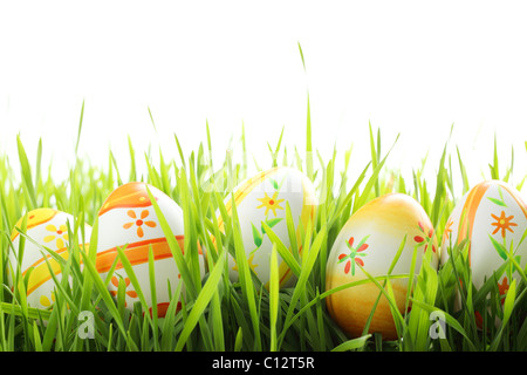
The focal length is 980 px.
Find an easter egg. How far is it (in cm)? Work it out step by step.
Pixel: (376, 260)
Edges: (344, 332), (405, 195)
Size in the image = √((405 - 344)² + (332 - 195)²) = 150 px
True size ≈ 5.8 cm
Depth = focal length × true size / size in the image = 980 × 5.8 / 150 = 37.9 cm
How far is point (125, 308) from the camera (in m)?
0.383
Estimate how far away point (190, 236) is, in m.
0.367
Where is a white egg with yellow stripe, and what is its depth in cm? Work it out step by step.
Pixel: (138, 241)
Edges: (129, 183), (159, 316)
Size in the image = √((159 - 129)² + (316 - 183)²) = 136 px
True size ≈ 5.4 cm
Depth = focal length × true size / size in the image = 980 × 5.4 / 136 = 38.9 cm
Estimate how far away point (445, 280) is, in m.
0.375
